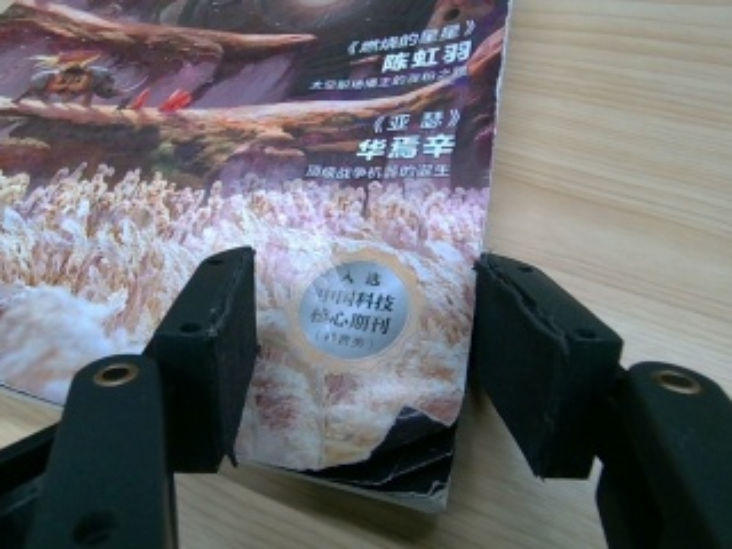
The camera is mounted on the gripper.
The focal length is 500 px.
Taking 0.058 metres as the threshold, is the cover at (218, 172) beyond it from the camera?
Yep.
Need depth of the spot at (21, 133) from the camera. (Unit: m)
I'd say 0.156 metres.
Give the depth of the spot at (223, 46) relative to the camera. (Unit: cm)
17.2 centimetres from the camera.
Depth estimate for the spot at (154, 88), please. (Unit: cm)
Roughly 16.4 centimetres.
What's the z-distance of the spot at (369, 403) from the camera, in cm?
It's roughly 9.1 centimetres from the lens.
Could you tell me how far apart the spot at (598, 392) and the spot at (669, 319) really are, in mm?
It's about 60 millimetres.
